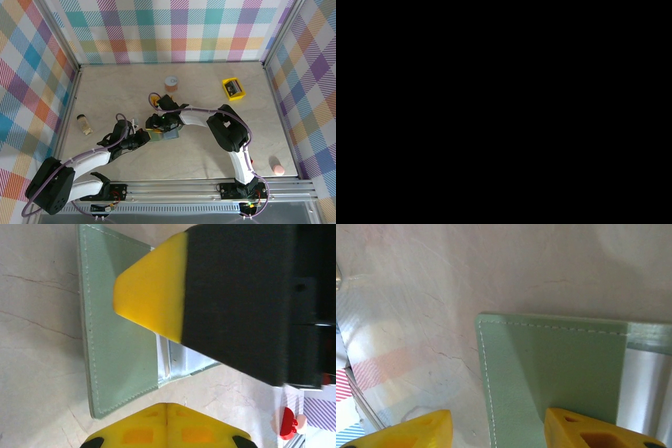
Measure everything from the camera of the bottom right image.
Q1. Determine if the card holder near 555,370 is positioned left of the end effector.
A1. No.

